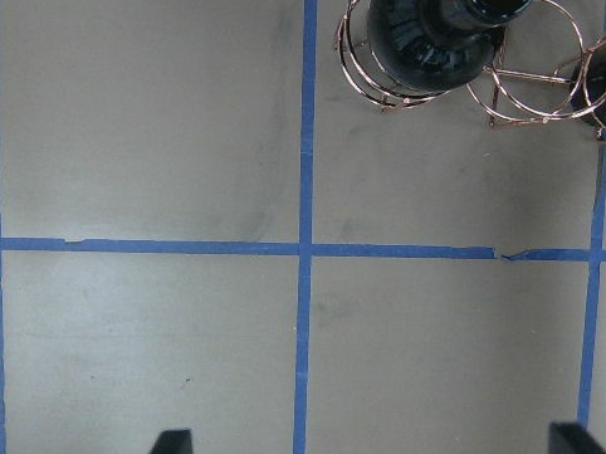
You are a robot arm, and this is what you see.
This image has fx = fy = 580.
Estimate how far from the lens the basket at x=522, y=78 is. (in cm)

about 44.7 centimetres

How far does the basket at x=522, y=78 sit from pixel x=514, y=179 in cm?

about 7.9 centimetres

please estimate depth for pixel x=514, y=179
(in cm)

about 45.8 centimetres

